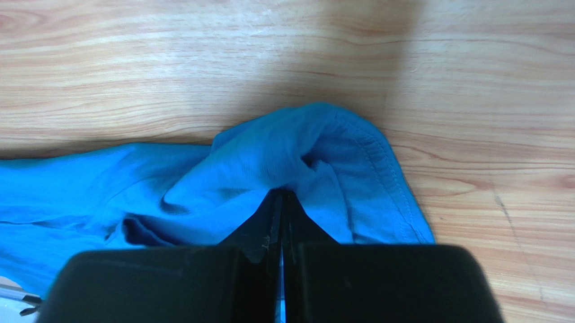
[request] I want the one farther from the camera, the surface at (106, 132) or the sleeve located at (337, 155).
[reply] the surface at (106, 132)
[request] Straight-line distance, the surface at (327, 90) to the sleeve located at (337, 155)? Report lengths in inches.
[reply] 1.2 inches
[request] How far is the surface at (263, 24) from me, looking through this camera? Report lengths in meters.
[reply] 0.090 meters
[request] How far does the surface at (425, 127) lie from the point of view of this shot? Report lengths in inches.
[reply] 4.1 inches
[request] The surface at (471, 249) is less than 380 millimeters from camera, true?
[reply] yes
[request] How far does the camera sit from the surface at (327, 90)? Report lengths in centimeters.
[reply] 10.2 centimeters
